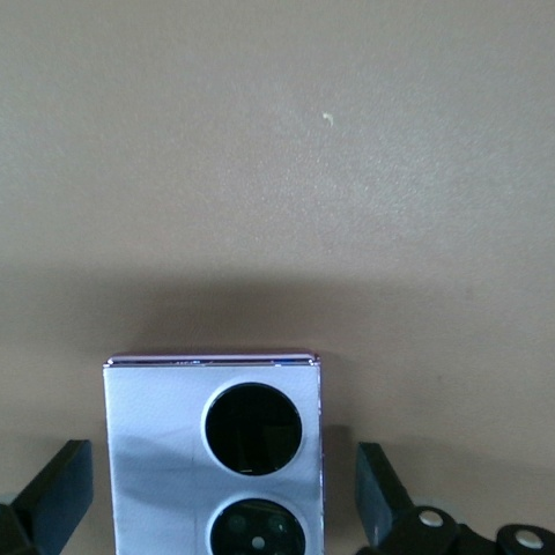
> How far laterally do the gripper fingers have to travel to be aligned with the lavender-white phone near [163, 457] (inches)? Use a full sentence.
Compared with the fingertips, the lavender-white phone near [163, 457] sits off to the side by 0.8 inches to the left.
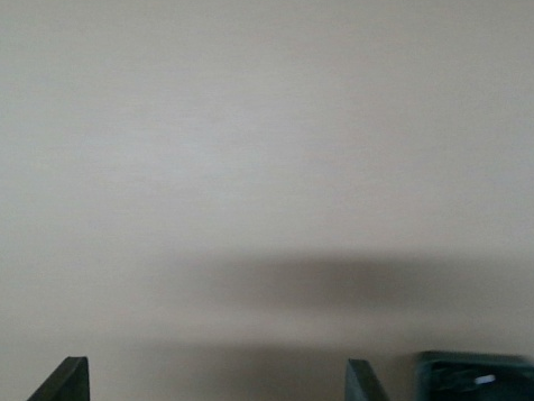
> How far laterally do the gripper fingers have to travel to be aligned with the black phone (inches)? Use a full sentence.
Compared with the fingertips, the black phone sits off to the side by 5.5 inches to the right.
